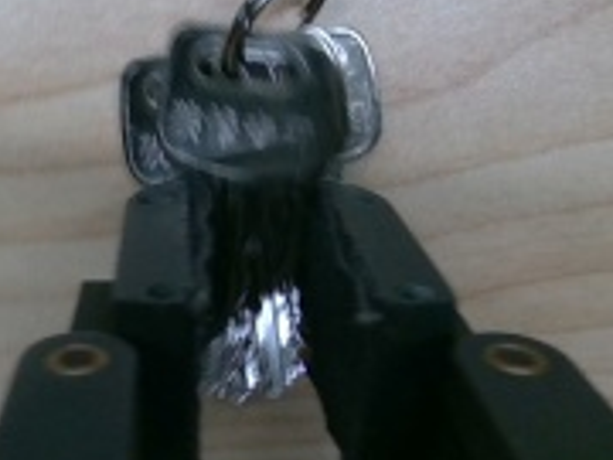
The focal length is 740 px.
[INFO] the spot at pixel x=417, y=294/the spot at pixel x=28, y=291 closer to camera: spot at pixel x=417, y=294
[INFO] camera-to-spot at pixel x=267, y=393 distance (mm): 96
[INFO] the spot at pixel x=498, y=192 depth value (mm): 117
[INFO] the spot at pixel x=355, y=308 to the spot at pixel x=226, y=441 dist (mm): 48
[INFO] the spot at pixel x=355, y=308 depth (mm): 76
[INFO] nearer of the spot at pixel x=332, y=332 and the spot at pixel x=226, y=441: spot at pixel x=332, y=332
